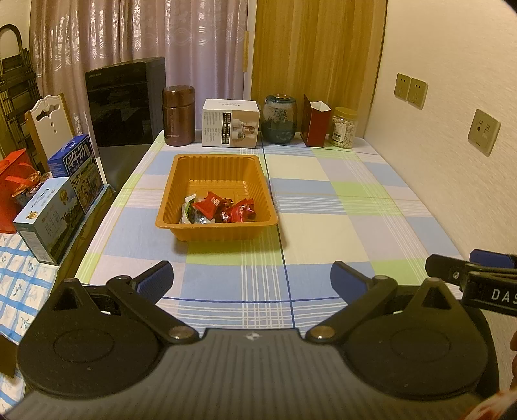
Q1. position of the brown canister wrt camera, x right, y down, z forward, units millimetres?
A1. (-232, -327, 693)

